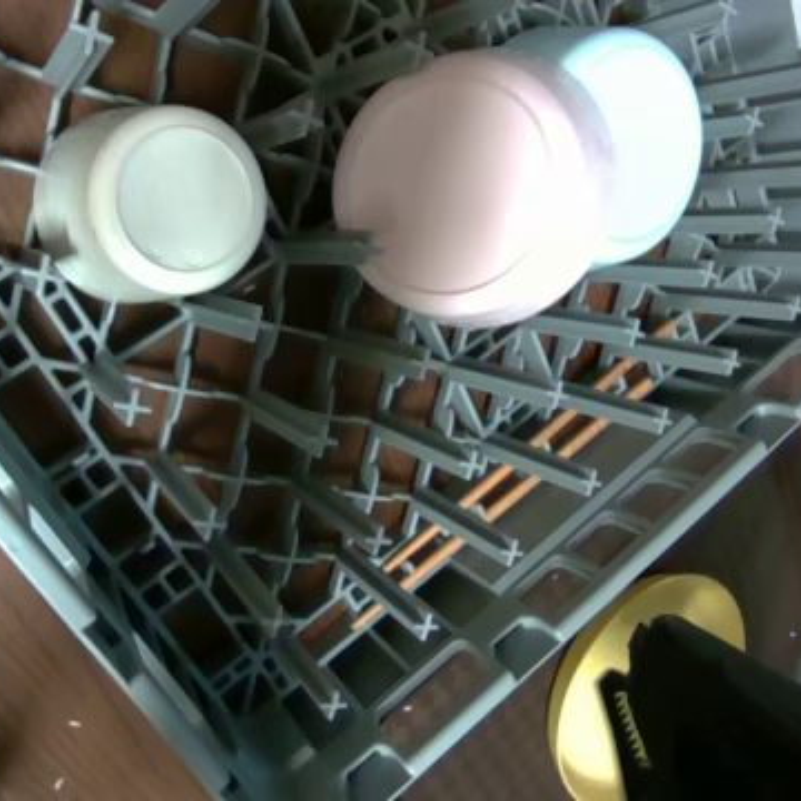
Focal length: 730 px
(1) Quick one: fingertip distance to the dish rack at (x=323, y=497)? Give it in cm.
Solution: roughly 26.8 centimeters
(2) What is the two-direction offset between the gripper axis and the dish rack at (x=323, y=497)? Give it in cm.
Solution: right by 1.4 centimeters; down by 13.0 centimeters
